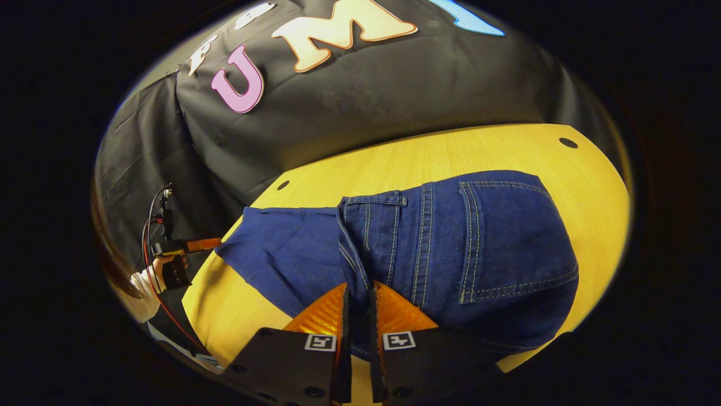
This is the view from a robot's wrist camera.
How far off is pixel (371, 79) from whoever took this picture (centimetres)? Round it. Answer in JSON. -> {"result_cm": 32}
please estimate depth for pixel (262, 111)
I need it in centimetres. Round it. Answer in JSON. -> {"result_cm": 45}
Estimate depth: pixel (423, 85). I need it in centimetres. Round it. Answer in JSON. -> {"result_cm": 30}
